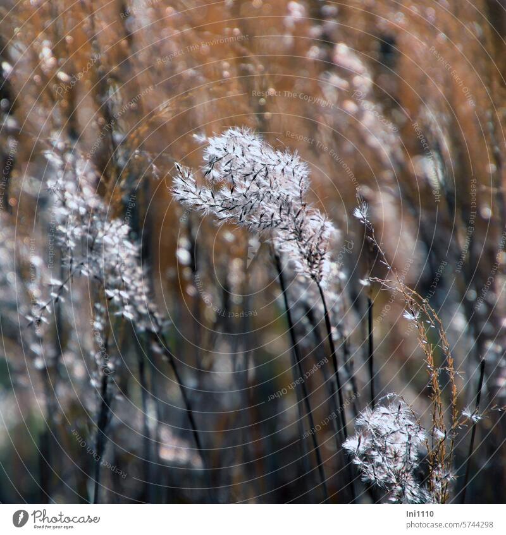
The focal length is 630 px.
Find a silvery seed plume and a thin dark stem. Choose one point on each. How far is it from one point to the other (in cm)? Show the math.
Silvery seed plume: pixel (97, 242), depth ≈ 66.0 cm
Thin dark stem: pixel (301, 374), depth ≈ 67.6 cm
Offset across the image ≈ 25.8 cm
Depth offset = 67.6 - 66.0 = 1.6 cm
Straight-line distance = √(offset across the image² + depth offset²) = √(25.8² + 1.6²) = 25.8 cm
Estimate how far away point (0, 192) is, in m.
0.67
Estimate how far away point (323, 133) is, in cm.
69.3
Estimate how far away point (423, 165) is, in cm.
70.1
